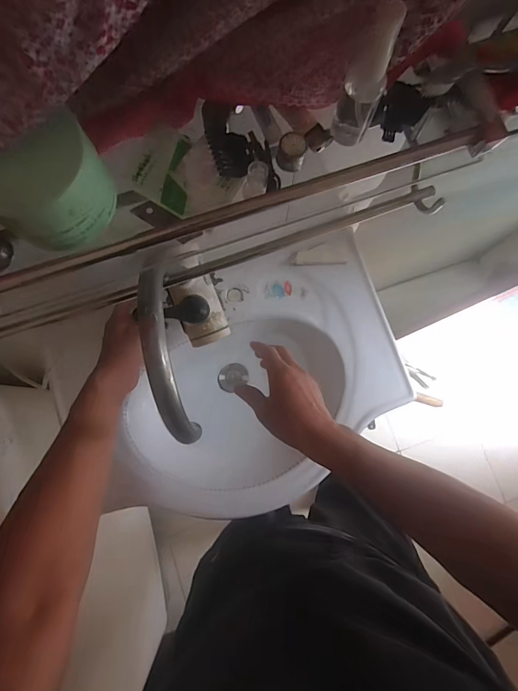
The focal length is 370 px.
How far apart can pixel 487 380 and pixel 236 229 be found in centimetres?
129.2

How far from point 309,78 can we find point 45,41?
0.178 m

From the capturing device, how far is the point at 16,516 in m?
0.344

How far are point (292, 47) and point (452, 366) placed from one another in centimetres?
149.8

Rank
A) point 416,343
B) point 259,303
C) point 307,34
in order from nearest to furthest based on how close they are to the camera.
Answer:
point 307,34 → point 259,303 → point 416,343

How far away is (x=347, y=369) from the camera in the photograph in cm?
66.1

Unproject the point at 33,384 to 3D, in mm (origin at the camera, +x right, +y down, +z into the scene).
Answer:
(-418, 72, 693)

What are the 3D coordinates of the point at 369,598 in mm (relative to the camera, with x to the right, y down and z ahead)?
(106, 243, 358)

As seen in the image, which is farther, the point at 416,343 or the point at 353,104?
the point at 416,343

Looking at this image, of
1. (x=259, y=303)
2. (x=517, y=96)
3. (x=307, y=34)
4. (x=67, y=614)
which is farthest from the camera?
(x=259, y=303)

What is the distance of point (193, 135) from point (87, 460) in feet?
1.086

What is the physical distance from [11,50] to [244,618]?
444 mm

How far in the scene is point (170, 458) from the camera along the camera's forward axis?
2.404ft

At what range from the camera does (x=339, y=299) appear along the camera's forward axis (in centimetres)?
68.9

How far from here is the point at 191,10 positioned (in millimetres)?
215

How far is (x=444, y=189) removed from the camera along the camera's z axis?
1.192 m

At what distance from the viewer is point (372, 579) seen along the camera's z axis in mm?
387

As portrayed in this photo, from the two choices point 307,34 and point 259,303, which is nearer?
point 307,34

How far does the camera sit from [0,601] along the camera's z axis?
0.295 metres

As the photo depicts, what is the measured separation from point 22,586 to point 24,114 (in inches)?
13.65

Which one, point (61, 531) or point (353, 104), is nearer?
point (353, 104)

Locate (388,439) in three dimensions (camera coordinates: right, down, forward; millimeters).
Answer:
(463, 336, 1333)

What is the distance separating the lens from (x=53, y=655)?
11.23 inches
